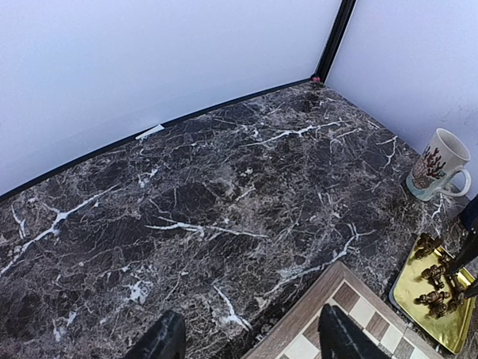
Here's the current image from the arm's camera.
(1) To reach the gold tray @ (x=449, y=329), how far do I go left or right, up or down, forward or back?
A. left: 32.5 centimeters, up: 26.1 centimeters, forward: 12.0 centimeters B. right: 32.5 centimeters, up: 26.1 centimeters, forward: 12.0 centimeters C. right: 32.5 centimeters, down: 26.1 centimeters, forward: 12.0 centimeters D. left: 32.5 centimeters, down: 26.1 centimeters, forward: 12.0 centimeters
Solution: C. right: 32.5 centimeters, down: 26.1 centimeters, forward: 12.0 centimeters
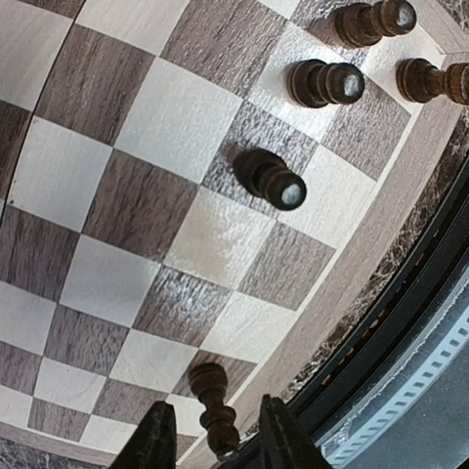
(2) To reach the pawn @ (x=362, y=23), how far do I go left or right, up or down, forward or back?
A. right: 4.4 centimeters, down: 11.3 centimeters, forward: 3.8 centimeters B. left: 4.4 centimeters, down: 11.3 centimeters, forward: 3.8 centimeters C. left: 4.4 centimeters, up: 11.3 centimeters, forward: 3.8 centimeters D. right: 4.4 centimeters, up: 11.3 centimeters, forward: 3.8 centimeters
Solution: D. right: 4.4 centimeters, up: 11.3 centimeters, forward: 3.8 centimeters
